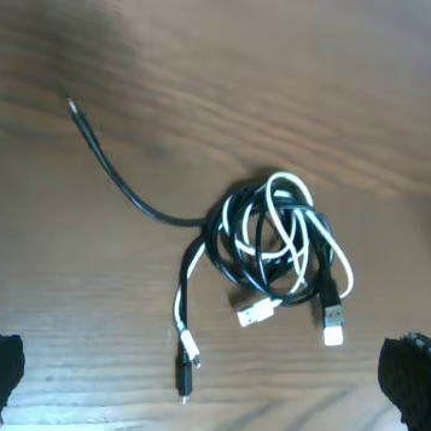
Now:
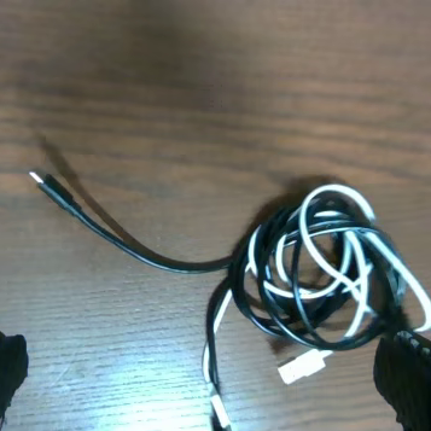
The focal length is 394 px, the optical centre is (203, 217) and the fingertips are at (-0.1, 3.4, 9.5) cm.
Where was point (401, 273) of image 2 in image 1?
[332, 247]
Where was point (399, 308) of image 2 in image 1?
[329, 274]
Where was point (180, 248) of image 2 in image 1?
[166, 203]
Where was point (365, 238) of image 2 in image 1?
[307, 217]
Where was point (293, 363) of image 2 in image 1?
[250, 310]
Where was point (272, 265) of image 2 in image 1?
[239, 227]
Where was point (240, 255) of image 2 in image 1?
[215, 216]
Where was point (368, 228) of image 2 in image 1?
[311, 210]
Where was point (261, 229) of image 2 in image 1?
[232, 199]
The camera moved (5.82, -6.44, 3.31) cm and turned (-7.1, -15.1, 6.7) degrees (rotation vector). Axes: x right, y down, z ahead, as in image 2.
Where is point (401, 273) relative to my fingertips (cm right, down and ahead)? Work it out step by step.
In image 1: (332, 247)
Lens distortion: small
With the camera's turn undone = (332, 247) rotated by (7.1, 15.1, -6.7) degrees = (461, 175)
Shift in y = 175 − 273 = -98 px
Pixels from centre = 175 − 217 = -42 px
Depth = (focal length × move down − pixels from centre × move ahead) / shift = (394 × (-6.44) − (-42) × 3.31) / (-98) = (-2537.36 − (-139.02)) / (-98) = -2398.34 / (-98) = 24.5 cm
Right of the camera = (x − centre x) × depth / focal length = (401 − 203) × 24.5 / 394 = 12.3 cm
Down from the camera = (y − centre y) × depth / focal length = (273 − 217) × 24.5 / 394 = 3.5 cm
From the fingertips = (right, down, depth) − fingertips = (12.3, 3.5, 24.5) − (-0.1, 3.4, 9.5) = (12.4, 0.1, 15.0) cm
Would closing now pinch that exact spot? no
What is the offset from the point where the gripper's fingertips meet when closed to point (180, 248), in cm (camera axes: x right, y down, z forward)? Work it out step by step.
In image 1: (166, 203)
Lens distortion: small
With the camera's turn undone = (166, 203) rotated by (7.1, 15.1, -6.7) degrees = (266, 151)
Shift in y = 151 − 248 = -97 px
Pixels from centre = 151 − 217 = -66 px
Depth = (focal length × move down − pixels from centre × move ahead) / shift = (394 × (-6.44) − (-66) × 3.31) / (-97) = (-2537.36 − (-218.46)) / (-97) = -2318.9 / (-97) = 23.9 cm
Right of the camera = (x − centre x) × depth / focal length = (180 − 203) × 23.9 / 394 = -1.4 cm
Down from the camera = (y − centre y) × depth / focal length = (248 − 217) × 23.9 / 394 = 1.9 cm
From the fingertips = (right, down, depth) − fingertips = (-1.4, 1.9, 23.9) − (-0.1, 3.4, 9.5) = (-1.3, -1.5, 14.4) cm
Would closing now pinch that exact spot? no
